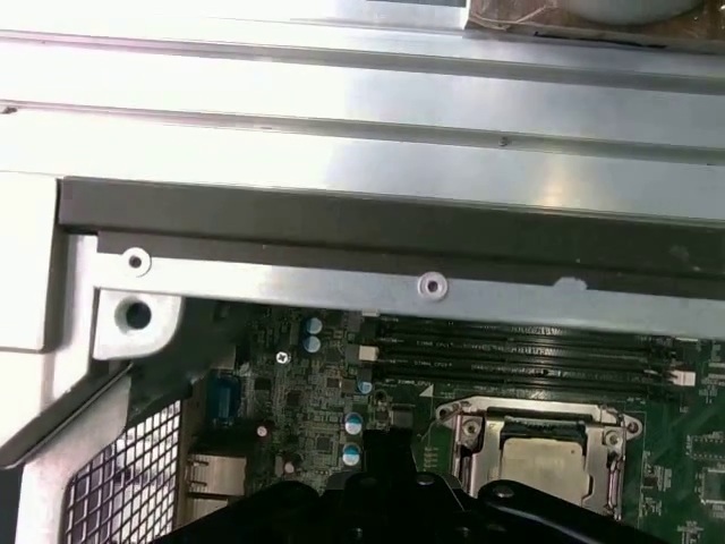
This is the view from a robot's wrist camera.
How far away from the viewer does the cpu at 543,459 sit?
8.4 in
Okay, how far behind the surface at 299,273 does the surface at 604,334 sit?
5.7 in
Depth of the board at 296,385 minus depth of the surface at 419,297?
5.8 in
is the camera less than 5 in away from the surface at 73,389
Return a boolean.
true
For my depth test, please say which of the surface at 603,372 and the surface at 66,503 is the farther object.
the surface at 603,372
Guess how far the surface at 93,213 is from the lens.
3.0 in
